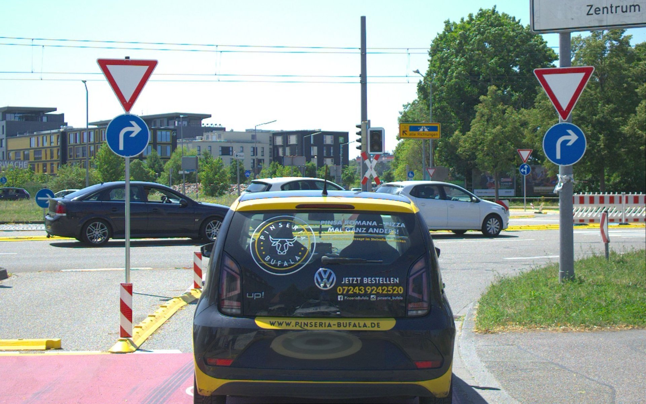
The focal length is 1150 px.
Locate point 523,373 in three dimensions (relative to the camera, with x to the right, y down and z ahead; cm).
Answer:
(165, 142, 936)

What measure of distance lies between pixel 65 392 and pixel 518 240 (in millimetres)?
21347

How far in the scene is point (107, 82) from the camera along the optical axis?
16.0 meters

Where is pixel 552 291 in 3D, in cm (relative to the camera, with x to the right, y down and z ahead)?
(295, 118, 1468)

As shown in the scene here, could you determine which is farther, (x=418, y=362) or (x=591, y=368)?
(x=591, y=368)

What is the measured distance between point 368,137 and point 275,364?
37080mm

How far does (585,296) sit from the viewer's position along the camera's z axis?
46.3 feet

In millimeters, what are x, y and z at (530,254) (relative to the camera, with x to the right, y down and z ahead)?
(4372, 1178, 24061)

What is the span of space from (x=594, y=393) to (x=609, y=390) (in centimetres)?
21

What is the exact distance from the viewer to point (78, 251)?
78.7 feet

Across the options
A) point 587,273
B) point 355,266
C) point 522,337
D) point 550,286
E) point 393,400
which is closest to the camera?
point 393,400

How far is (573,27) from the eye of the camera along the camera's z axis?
52.7 ft

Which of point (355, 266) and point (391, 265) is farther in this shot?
point (355, 266)

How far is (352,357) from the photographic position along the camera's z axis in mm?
6450

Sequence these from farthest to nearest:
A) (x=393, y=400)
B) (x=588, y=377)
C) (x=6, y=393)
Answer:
(x=588, y=377)
(x=6, y=393)
(x=393, y=400)

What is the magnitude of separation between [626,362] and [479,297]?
242 inches

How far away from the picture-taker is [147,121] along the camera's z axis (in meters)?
16.1

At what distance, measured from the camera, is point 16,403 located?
312 inches

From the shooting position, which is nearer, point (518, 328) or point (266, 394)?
point (266, 394)

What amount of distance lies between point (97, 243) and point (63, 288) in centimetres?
1018

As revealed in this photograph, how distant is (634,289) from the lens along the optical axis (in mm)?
14978

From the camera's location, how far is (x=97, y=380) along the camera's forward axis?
8.96 m

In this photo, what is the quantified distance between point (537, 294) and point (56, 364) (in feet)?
21.7
